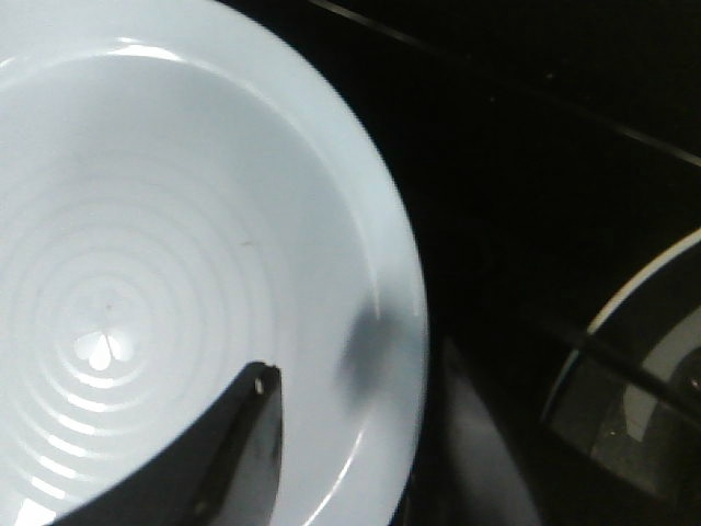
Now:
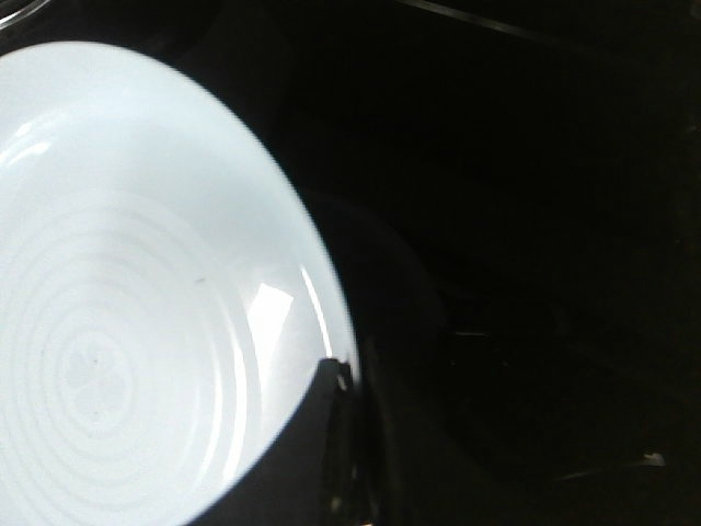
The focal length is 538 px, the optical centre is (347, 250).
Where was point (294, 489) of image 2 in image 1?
on the gripper
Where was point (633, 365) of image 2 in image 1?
out of view
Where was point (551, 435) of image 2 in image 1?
out of view
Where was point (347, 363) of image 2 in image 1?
on the gripper
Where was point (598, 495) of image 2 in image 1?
out of view
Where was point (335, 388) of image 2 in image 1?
on the gripper
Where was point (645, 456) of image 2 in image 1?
out of view
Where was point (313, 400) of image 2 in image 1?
on the gripper
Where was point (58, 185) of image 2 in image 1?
out of view
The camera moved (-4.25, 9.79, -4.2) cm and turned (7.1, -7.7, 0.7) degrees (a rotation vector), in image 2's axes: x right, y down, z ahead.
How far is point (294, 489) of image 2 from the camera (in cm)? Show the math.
Match in image 1: it moves with the camera, so can't triangulate
Depth by eye ≈ 6.9 cm
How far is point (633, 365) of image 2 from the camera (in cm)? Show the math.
Match in image 1: out of view, so can't triangulate
Depth by eye ≈ 16.6 cm
